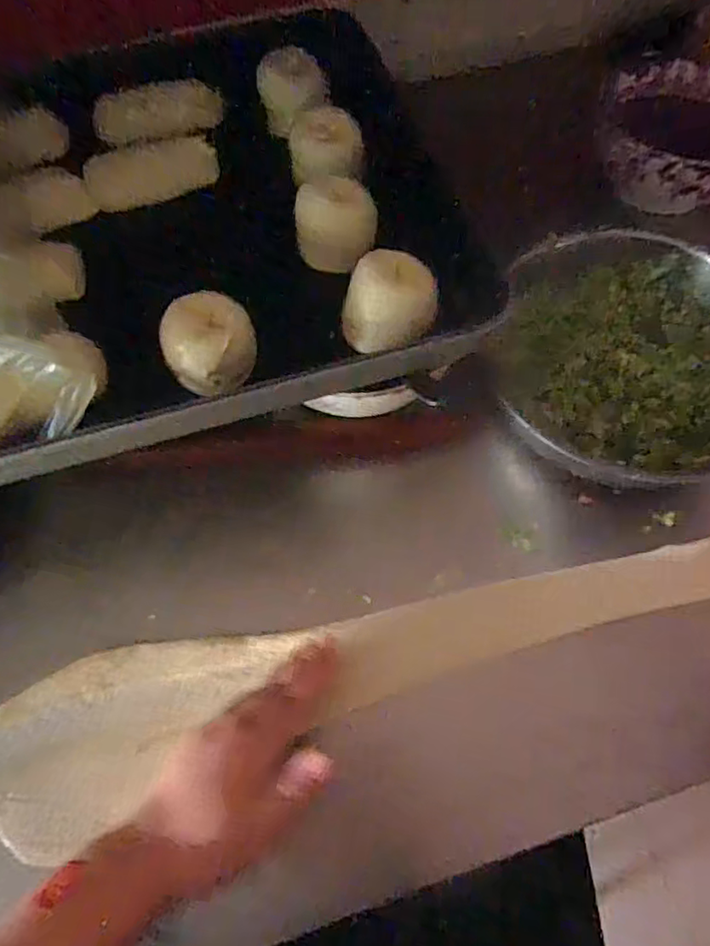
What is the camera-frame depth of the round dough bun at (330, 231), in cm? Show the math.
Edges: (335, 176), (335, 274)
Real size across the view ≈ 7.0 cm
Size in pixels = 274 − 176 = 98 px
Focal length ≈ 590 px
Depth = focal length × real size / size in pixels = 590 × 7.0 / 98 = 42.1 cm
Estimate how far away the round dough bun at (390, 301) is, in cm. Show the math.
Edges: (385, 249), (385, 352)
Real size across the view ≈ 6.7 cm
Size in pixels = 352 − 249 = 103 px
Depth = focal length × real size / size in pixels = 590 × 6.7 / 103 = 38.4 cm
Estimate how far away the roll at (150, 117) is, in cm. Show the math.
Edges: (92, 122), (223, 100)
Real size across the view ≈ 11.9 cm
Size in pixels = √((223 − 92)² + (122 − 100)²) = 133 px
Depth = focal length × real size / size in pixels = 590 × 11.9 / 133 = 52.8 cm
